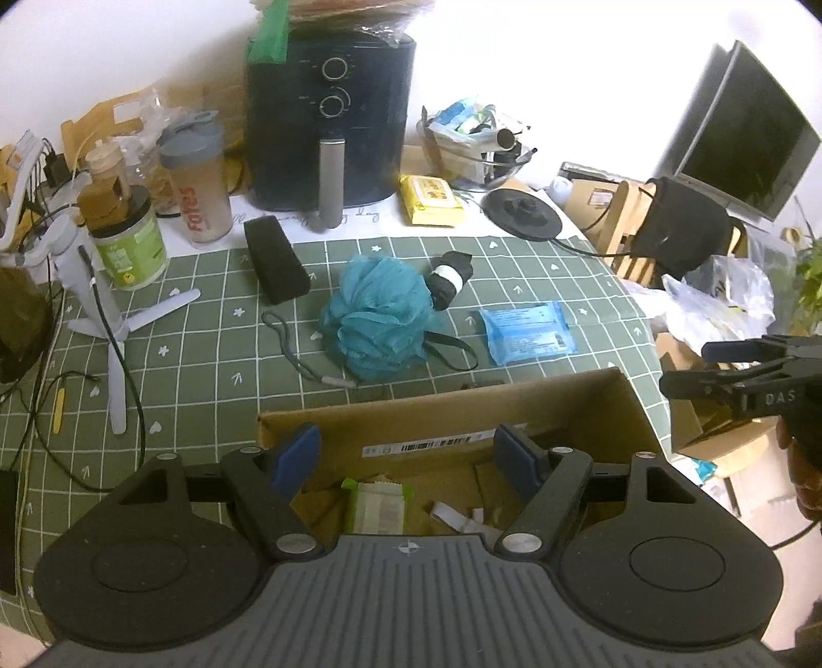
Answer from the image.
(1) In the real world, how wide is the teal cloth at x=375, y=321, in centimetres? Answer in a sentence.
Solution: Width-wise, the teal cloth at x=375, y=321 comes in at 10.9 centimetres.
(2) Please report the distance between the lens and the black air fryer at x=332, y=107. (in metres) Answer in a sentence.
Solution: The black air fryer at x=332, y=107 is at a depth of 0.428 metres.
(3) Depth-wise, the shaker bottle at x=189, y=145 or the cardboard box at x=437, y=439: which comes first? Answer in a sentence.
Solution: Between the shaker bottle at x=189, y=145 and the cardboard box at x=437, y=439, the one more in the foreground is the cardboard box.
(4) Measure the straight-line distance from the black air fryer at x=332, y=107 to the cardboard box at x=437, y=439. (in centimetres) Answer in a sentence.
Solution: The Euclidean distance from the black air fryer at x=332, y=107 to the cardboard box at x=437, y=439 measures 42.8 centimetres.
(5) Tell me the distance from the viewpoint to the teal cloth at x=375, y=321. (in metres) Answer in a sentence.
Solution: The estimated depth of the teal cloth at x=375, y=321 from the camera is 0.371 metres.
